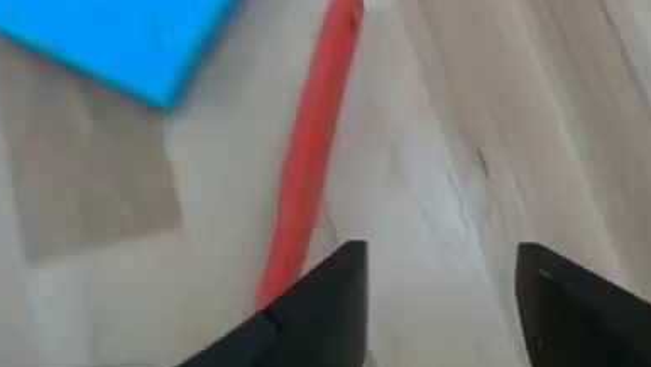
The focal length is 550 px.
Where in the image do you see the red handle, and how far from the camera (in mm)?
[310, 151], 181 mm

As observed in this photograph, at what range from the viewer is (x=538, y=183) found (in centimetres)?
18.1

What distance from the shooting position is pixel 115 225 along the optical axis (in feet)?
0.594

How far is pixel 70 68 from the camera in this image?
192 mm

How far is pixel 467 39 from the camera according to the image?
0.633ft

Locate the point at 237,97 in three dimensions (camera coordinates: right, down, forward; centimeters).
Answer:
(-2.9, -2.9, 18.9)

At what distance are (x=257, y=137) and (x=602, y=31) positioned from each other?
13.2 cm

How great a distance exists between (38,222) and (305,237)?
0.082 metres

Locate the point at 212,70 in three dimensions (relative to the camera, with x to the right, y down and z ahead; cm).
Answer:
(-3.8, -3.8, 19.2)

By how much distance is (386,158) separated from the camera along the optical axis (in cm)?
18.4

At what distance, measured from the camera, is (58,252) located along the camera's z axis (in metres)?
0.179

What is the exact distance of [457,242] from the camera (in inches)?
6.98

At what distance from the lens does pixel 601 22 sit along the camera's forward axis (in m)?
0.194

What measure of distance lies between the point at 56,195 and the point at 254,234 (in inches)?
2.47

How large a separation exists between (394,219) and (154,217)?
0.076 m
